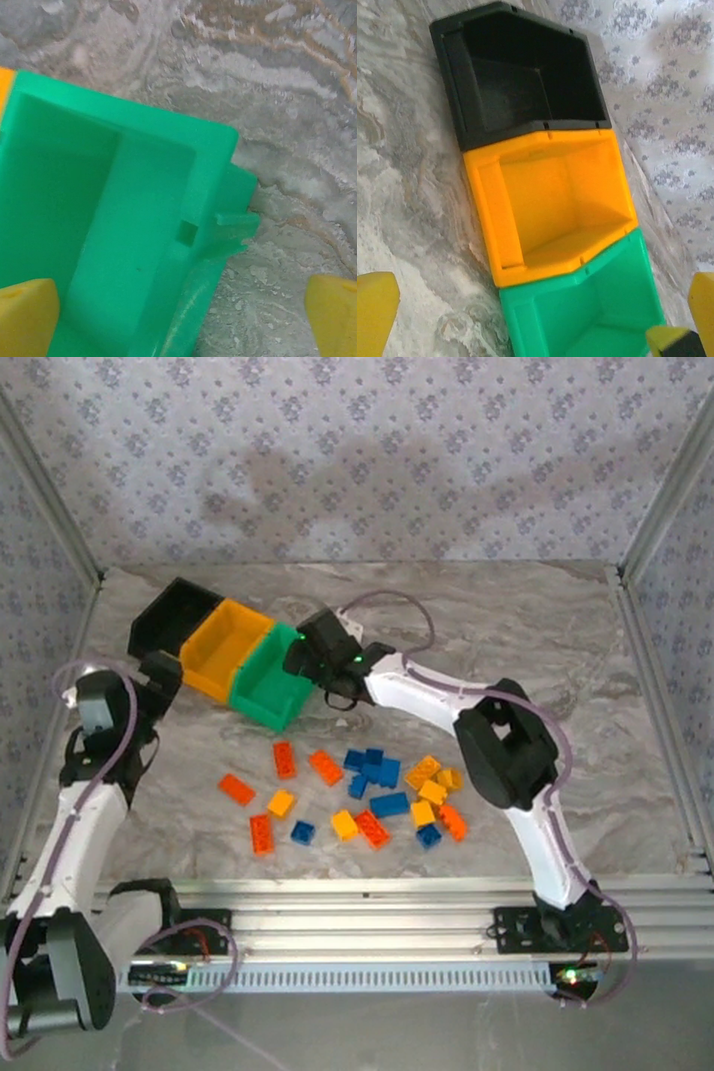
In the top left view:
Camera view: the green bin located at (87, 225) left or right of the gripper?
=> left
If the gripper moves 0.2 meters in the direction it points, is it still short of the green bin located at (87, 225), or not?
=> No.
